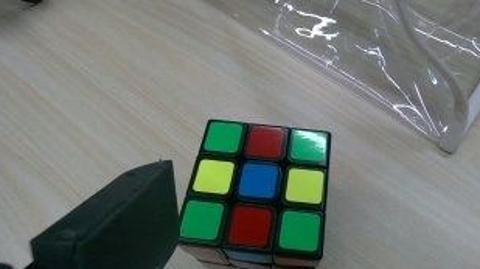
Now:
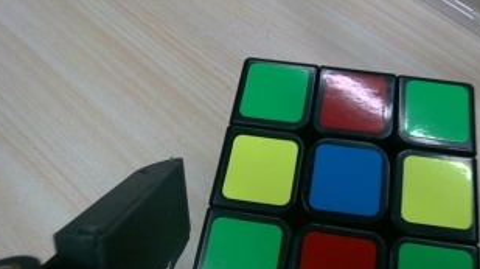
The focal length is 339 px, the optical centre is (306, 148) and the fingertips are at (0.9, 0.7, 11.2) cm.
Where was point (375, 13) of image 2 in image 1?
[302, 88]
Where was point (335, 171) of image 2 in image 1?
[253, 177]
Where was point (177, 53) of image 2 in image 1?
[166, 115]
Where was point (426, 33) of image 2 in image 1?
[337, 101]
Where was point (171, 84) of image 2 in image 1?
[161, 136]
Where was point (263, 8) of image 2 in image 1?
[226, 85]
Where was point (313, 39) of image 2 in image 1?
[259, 105]
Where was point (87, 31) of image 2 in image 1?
[102, 100]
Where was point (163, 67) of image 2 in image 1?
[156, 124]
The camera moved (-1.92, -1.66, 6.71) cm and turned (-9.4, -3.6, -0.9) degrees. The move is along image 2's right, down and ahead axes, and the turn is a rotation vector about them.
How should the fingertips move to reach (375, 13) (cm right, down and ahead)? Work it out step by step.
Same point in image 1: (302, 88)
Lens distortion: small
Corrected for the turn = (302, 88) rotated by (9.4, 3.6, 0.9) degrees = (325, 28)
Disparity in x = 325 - 375 = -50 px
Pixels from centre = 325 - 306 = 19 px
Depth = (focal length * move right - pixels from centre * move ahead) / disparity = (339 * (-1.92) - 19 * 6.71) / (-50) = (-650.88 - 127.49) / (-50) = -778.37 / (-50) = 15.6 cm
Right of the camera = (x - centre x) * depth / focal length = (375 - 306) * 15.6 / 339 = 3.2 cm
Down from the camera = (y - centre y) * depth / focal length = (13 - 148) * 15.6 / 339 = -6.2 cm
Offset = (right, down, depth) - fingertips = (3.2, -6.2, 15.6) - (0.9, 0.7, 11.2) = (2.3, -6.9, 4.4) cm
Is that point where the fingertips would close? no
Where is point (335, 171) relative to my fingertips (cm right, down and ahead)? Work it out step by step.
Same point in image 1: (253, 177)
Lens distortion: small
Corrected for the turn = (253, 177) rotated by (9.4, 3.6, 0.9) degrees = (275, 121)
Disparity in x = 275 - 335 = -60 px
Pixels from centre = 275 - 306 = -31 px
Depth = (focal length * move right - pixels from centre * move ahead) / disparity = (339 * (-1.92) - (-31) * 6.71) / (-60) = (-650.88 - (-208.01)) / (-60) = -442.87 / (-60) = 7.4 cm
Right of the camera = (x - centre x) * depth / focal length = (335 - 306) * 7.4 / 339 = 0.6 cm
Down from the camera = (y - centre y) * depth / focal length = (171 - 148) * 7.4 / 339 = 0.5 cm
Offset = (right, down, depth) - fingertips = (0.6, 0.5, 7.4) - (0.9, 0.7, 11.2) = (-0.3, -0.2, -3.8) cm
Is that point where the fingertips would close? maybe
